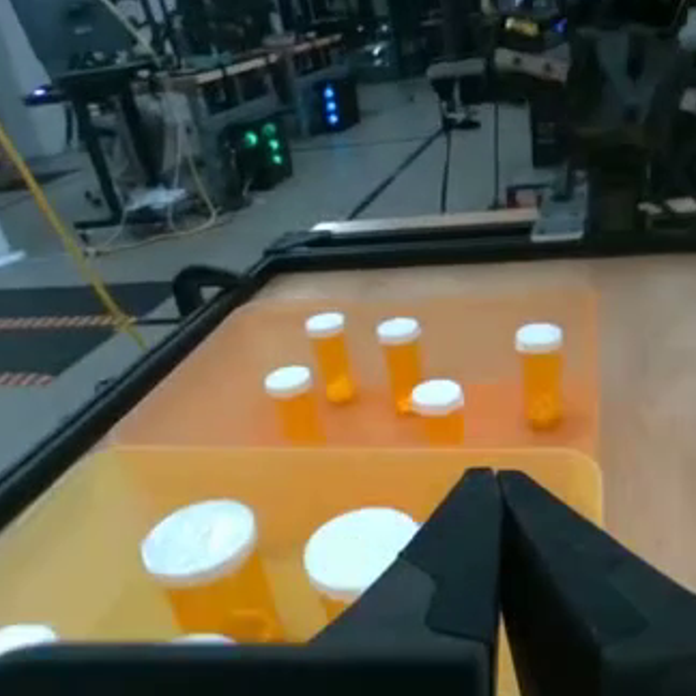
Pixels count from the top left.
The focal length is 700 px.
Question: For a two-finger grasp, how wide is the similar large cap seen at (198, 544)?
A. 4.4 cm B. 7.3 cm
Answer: A

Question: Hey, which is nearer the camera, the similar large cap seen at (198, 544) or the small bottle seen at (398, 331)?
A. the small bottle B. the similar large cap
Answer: B

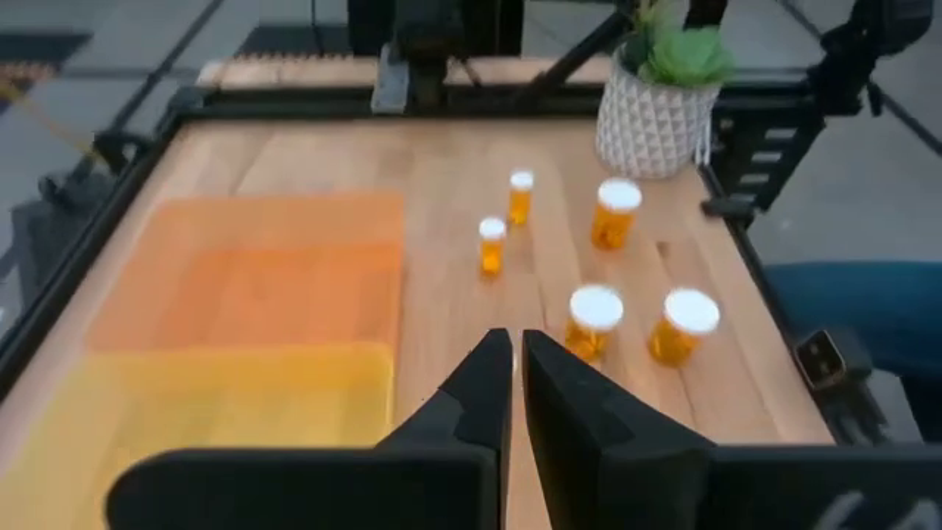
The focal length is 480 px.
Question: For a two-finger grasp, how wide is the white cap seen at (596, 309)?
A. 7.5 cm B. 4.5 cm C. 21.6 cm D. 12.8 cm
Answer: B

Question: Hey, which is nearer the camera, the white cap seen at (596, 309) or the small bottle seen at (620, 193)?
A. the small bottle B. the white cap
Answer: B

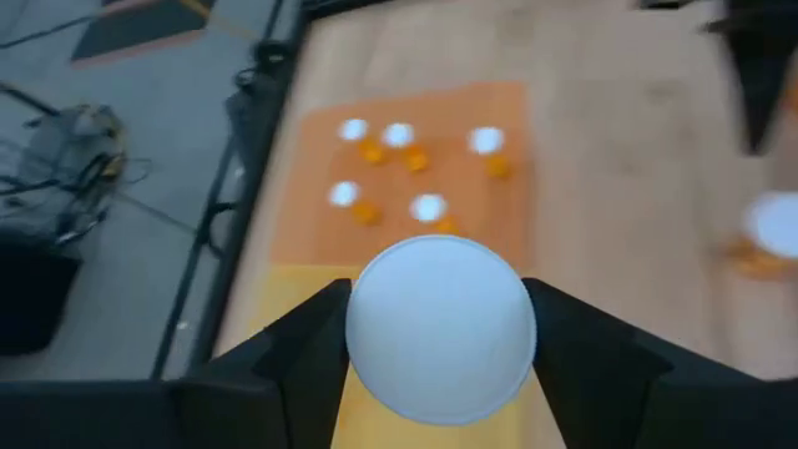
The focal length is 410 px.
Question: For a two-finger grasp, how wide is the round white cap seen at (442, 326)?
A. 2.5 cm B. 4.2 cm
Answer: B

